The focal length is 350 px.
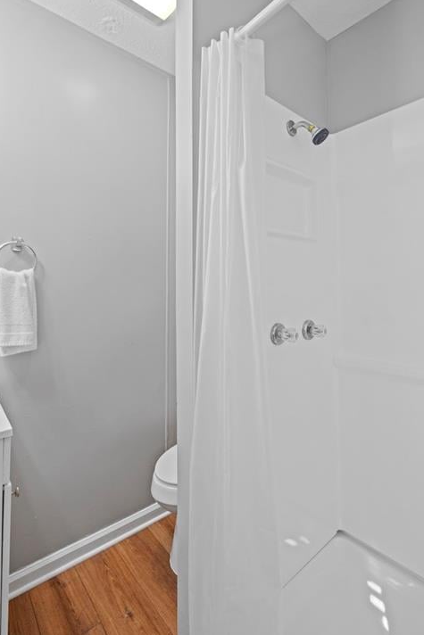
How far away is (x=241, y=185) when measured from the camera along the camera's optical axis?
962 mm

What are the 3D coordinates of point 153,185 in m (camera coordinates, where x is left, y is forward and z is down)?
(0.33, 1.98, -0.76)

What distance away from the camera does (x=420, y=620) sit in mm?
1260

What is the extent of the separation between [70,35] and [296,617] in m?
2.67

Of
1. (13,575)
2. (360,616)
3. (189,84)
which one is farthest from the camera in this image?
(13,575)

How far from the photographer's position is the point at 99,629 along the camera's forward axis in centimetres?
136

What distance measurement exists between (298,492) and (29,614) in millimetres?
1197

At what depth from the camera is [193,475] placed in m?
1.00

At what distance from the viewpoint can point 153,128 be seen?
6.42 feet

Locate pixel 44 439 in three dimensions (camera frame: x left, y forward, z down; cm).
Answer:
(78, 162, 56)

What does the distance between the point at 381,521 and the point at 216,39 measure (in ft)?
6.51

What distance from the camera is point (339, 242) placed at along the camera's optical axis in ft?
5.31

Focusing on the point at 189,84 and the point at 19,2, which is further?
the point at 19,2

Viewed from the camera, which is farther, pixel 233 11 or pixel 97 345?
pixel 97 345

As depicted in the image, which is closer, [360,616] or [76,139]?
[360,616]

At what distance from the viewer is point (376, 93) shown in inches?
58.1

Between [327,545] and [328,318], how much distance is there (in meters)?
1.02

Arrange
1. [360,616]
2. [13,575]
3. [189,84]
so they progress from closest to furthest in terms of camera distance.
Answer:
[189,84] → [360,616] → [13,575]

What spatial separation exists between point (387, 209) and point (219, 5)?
970mm

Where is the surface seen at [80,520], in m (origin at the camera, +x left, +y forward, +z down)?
(0.65, 1.74, 1.01)

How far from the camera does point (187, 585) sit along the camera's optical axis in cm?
112

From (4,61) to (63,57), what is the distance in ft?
0.93

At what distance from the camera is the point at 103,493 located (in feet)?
5.97
